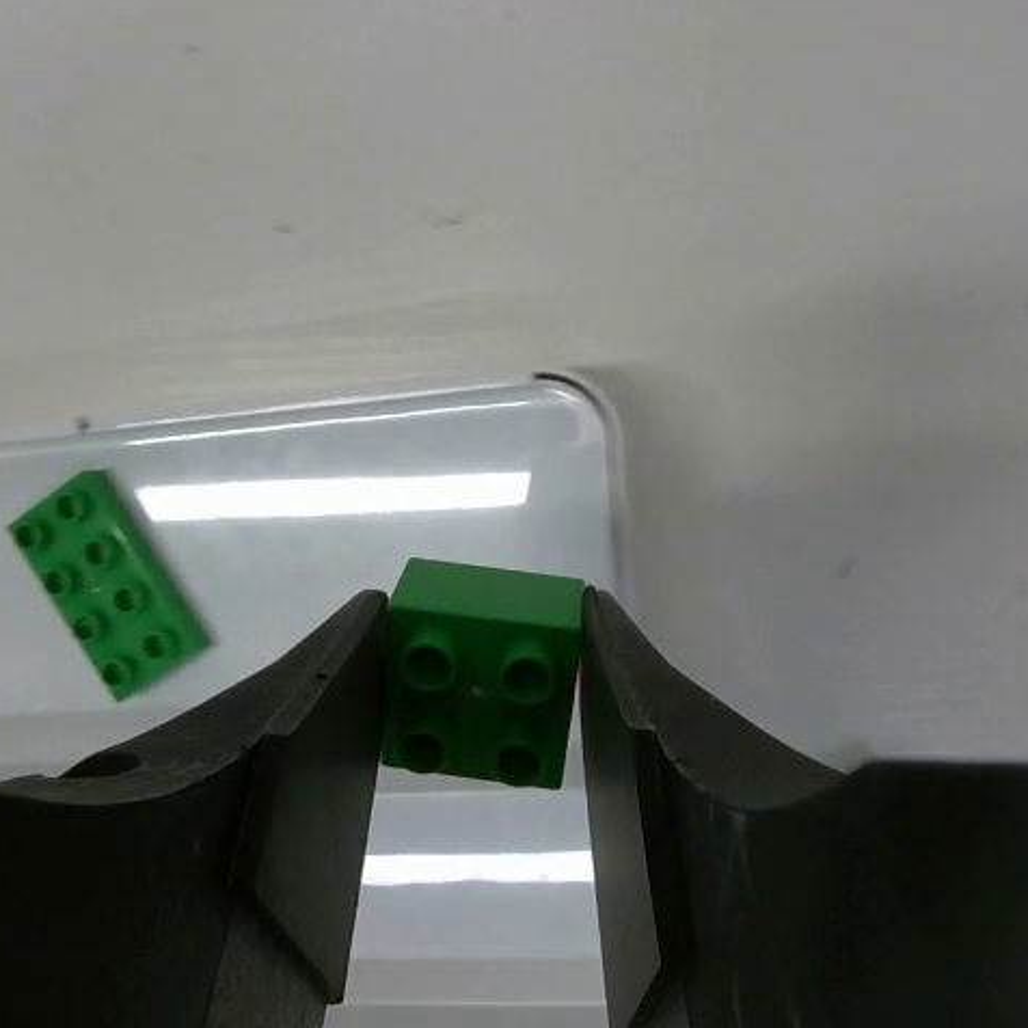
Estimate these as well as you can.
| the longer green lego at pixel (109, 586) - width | 3.5 cm |
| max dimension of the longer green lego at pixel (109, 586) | 6.3 cm |
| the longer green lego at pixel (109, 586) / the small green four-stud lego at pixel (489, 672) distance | 16.5 cm |
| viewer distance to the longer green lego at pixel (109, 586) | 24.9 cm |
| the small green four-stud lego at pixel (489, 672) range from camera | 13.2 cm |
